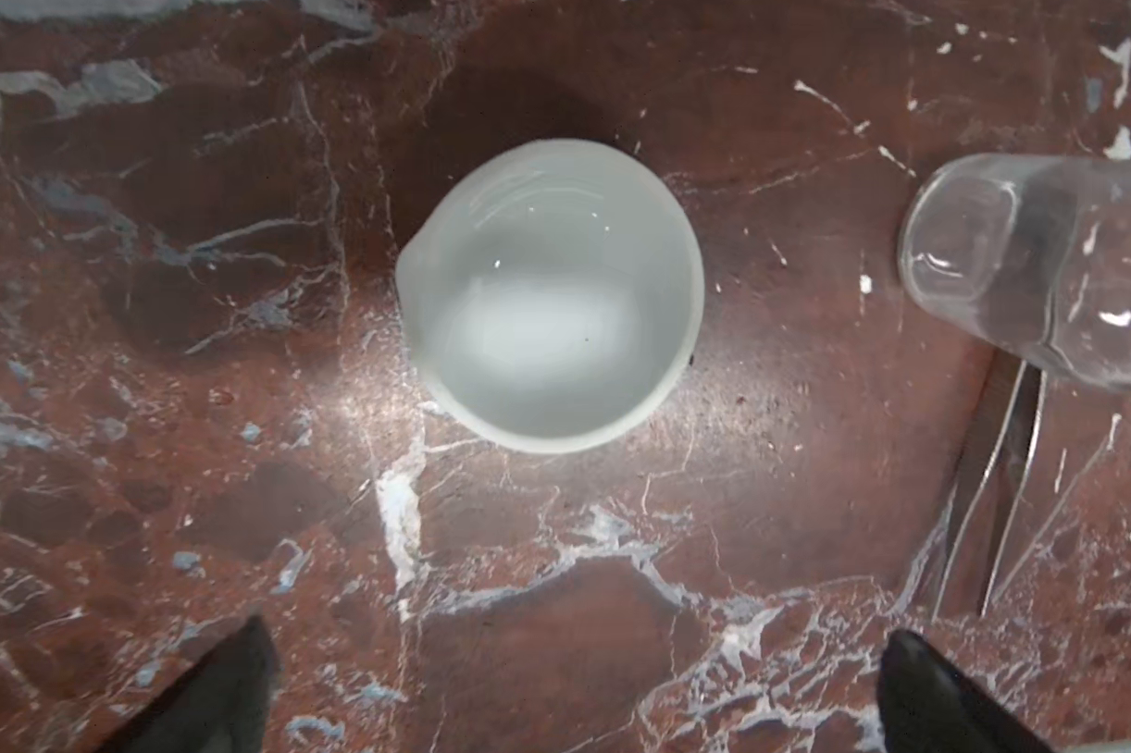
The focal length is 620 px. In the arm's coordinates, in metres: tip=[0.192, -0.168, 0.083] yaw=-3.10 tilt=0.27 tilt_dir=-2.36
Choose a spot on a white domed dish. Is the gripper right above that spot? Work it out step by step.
White domed dish: at (552, 266)
Spot straight below the gripper: (506, 432)
Error right in the picture ≈ 0.010 m
Error up in the picture ≈ 0.045 m
Picture right, in the arm's axes = (cos(yaw), sin(yaw)) = (cos(-3.10), sin(-3.10)) = (-0.999, -0.042)
Picture up, in the arm's axes = (-sin(yaw), cos(yaw)) = (0.042, -0.999)
Move = error right * picture right + error up * picture up = 0.010 * (-0.999, -0.042) + 0.045 * (0.042, -0.999) = (-0.008, -0.045) m
New position = tip + move = (0.192, -0.168) + (-0.008, -0.045) = (0.184, -0.213) m
Distance to move = sqrt((-0.008)^2 + (-0.045)^2) = 0.046 m
Lined up (within 0.02 m)? 0.046 >= 0.02, so no
